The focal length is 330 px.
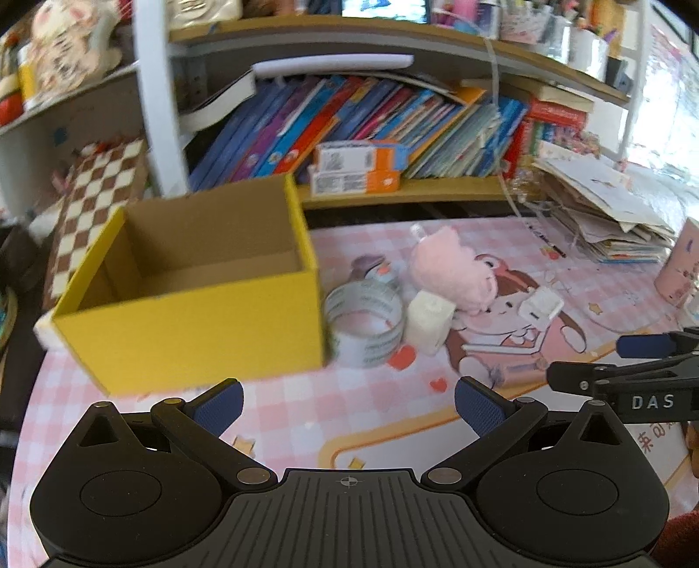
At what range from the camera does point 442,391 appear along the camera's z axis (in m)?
0.293

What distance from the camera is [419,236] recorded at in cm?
36.1

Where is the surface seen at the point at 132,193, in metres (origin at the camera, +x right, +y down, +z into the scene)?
(-0.318, -0.157, 0.377)

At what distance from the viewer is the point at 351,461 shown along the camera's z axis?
242mm

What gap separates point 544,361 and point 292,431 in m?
0.261

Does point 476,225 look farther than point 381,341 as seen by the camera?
Yes

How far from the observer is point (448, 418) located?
0.271 m

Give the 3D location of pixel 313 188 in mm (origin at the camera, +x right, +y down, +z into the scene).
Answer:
(-59, -178, 492)

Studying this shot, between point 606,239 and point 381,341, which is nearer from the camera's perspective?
point 381,341

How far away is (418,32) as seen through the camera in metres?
0.340

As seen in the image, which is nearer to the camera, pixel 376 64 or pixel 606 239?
pixel 376 64

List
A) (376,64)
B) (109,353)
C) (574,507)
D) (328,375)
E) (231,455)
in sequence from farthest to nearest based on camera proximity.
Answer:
(376,64) > (328,375) > (109,353) > (231,455) > (574,507)

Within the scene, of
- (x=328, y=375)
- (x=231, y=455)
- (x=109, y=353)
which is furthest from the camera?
(x=328, y=375)

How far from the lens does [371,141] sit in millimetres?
487

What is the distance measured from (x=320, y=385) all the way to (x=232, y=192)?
25.8cm

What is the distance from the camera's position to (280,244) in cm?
44.4

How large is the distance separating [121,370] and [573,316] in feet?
1.749

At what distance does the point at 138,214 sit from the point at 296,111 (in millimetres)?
285

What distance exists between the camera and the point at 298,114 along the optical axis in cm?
45.2

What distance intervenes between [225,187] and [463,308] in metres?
0.324

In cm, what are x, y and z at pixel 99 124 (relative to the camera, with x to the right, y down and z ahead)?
(-57.0, -40.2, 49.1)

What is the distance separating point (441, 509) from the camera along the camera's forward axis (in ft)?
0.162

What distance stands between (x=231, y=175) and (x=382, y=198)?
256 mm
